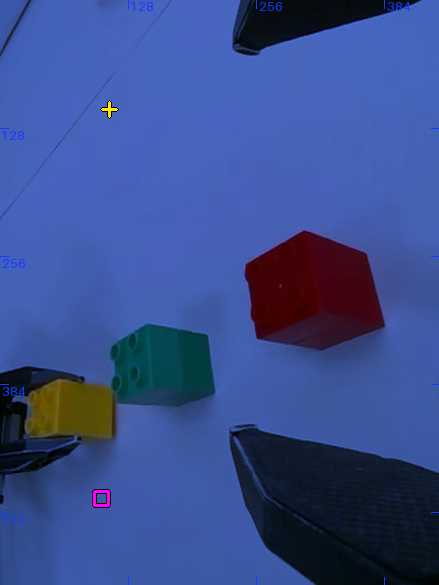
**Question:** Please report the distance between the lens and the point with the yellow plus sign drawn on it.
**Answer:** ~41.8 cm

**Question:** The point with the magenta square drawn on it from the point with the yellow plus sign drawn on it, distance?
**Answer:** ~28.4 cm

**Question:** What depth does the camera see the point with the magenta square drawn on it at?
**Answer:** ~32.2 cm

